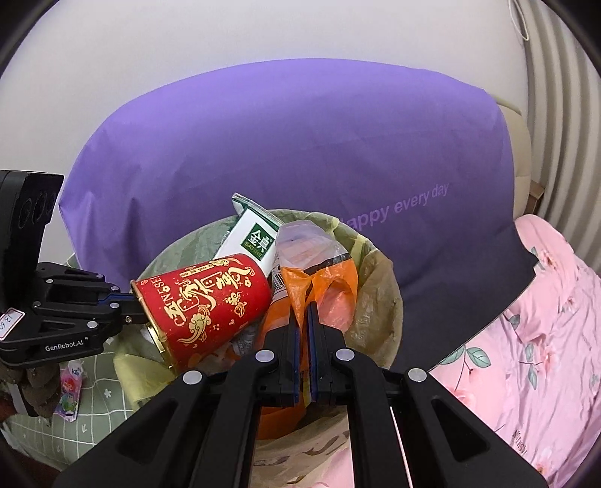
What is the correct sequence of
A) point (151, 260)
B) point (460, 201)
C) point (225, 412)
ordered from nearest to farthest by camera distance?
point (225, 412)
point (151, 260)
point (460, 201)

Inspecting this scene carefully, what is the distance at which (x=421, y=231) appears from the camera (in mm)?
396

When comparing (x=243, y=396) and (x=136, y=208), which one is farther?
(x=136, y=208)

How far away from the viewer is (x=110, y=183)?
231mm

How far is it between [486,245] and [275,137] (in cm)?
57.3

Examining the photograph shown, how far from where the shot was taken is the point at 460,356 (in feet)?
1.012

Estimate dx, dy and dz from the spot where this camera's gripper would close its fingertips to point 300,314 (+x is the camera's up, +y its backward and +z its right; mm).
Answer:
(7, 23, -1)

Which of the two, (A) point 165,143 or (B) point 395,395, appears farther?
(A) point 165,143

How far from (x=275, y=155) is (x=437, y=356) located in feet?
1.318

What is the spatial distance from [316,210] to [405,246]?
0.197 metres

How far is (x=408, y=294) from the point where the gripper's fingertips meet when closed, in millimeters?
353

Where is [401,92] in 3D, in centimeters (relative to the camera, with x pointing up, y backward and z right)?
(26.7, -29.2, 16.9)

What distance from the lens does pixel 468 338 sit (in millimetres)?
330

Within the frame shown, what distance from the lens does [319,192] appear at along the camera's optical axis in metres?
0.298

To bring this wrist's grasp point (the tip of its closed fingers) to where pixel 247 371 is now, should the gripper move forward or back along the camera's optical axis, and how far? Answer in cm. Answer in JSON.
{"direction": "back", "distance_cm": 6.2}

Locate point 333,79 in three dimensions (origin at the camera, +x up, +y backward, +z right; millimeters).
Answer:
(251, -266, 49)

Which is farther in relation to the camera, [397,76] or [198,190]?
[397,76]

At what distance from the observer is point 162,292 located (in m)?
0.119

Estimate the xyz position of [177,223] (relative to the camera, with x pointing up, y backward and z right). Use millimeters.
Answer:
(34, -238, -140)

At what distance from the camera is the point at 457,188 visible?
15.17 inches

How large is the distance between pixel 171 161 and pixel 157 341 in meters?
0.200

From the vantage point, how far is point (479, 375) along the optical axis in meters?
0.270

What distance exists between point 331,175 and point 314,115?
0.276 feet

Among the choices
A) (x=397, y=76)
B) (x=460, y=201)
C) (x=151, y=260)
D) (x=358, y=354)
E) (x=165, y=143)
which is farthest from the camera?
(x=460, y=201)

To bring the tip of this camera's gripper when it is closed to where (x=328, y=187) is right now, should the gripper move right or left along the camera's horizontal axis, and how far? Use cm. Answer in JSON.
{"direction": "right", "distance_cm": 3.6}

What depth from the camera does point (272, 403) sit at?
0.065 meters

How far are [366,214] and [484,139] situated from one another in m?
0.388
